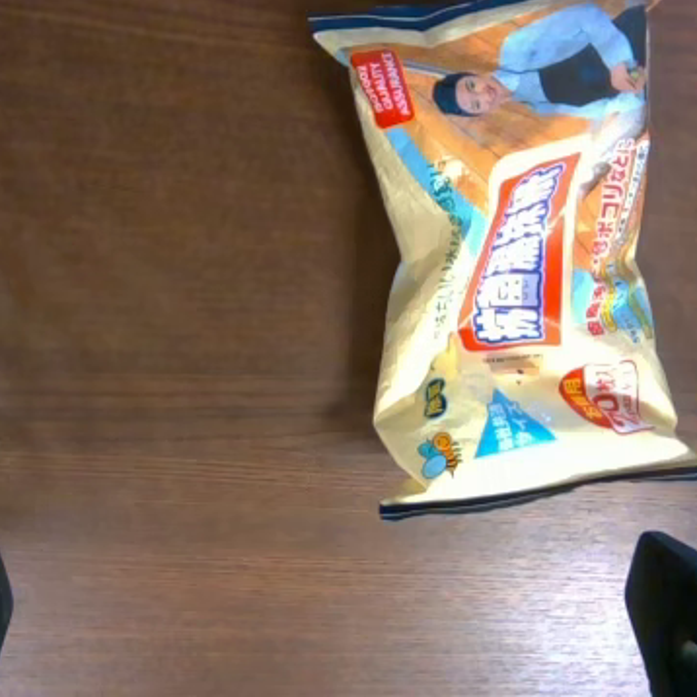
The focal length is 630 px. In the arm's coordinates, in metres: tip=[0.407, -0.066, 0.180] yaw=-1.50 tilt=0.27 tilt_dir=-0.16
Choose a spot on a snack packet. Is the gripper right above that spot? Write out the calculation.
Snack packet: pixel (501, 82)
Where the gripper would land: (297, 342)
Offset right in the image ≈ 0.071 m
Offset up in the image ≈ 0.101 m
Image right, in the arm's axes = (cos(yaw), sin(yaw)) = (cos(-1.50), sin(-1.50)) = (0.071, -0.997)
Image up, in the arm's axes = (-sin(yaw), cos(yaw)) = (0.997, 0.071)
Move = offset right × image right + offset up × image up = 0.071 × (0.071, -0.997) + 0.101 × (0.997, 0.071) = (0.106, -0.064) m
Target = tip + move = (0.407, -0.066) + (0.106, -0.064) = (0.513, -0.130) m
Distance to move = √(0.106² + (-0.064)²) = 0.124 m
Lined up (within 0.02 m)? 0.124 ≥ 0.02, so no
